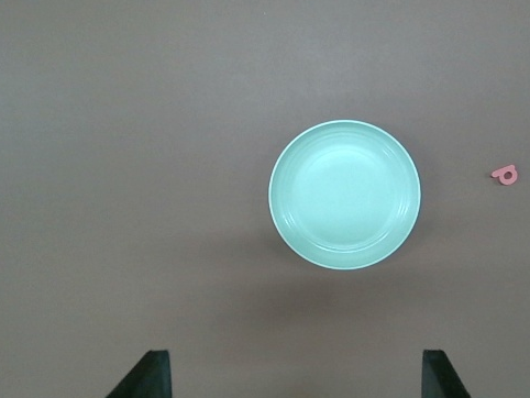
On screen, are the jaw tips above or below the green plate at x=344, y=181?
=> The jaw tips appear below the green plate at x=344, y=181 in the image.
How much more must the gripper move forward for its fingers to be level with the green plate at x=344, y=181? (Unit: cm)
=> 41.4 centimeters or so.
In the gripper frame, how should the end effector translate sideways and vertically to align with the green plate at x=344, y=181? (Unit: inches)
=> It's 1.4 inches right and 1.9 inches up in the gripper's frame.
